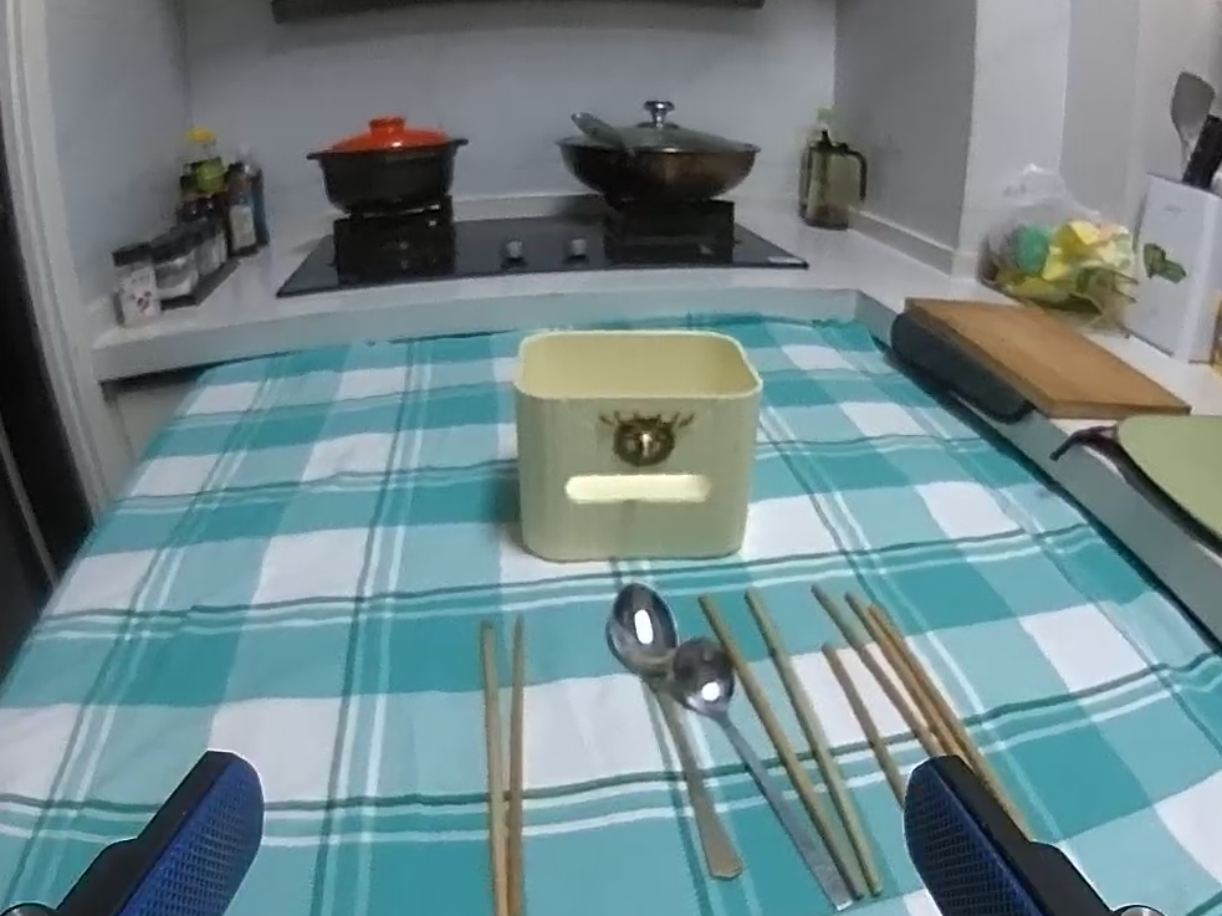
| the cream utensil box seen at (637, 429) width (real) | 15.3 centimetres |
| the wooden board seen at (1072, 378) or the cream utensil box seen at (637, 429) nearer camera | the cream utensil box |
| depth to the red-lidded pot | 98.8 centimetres |
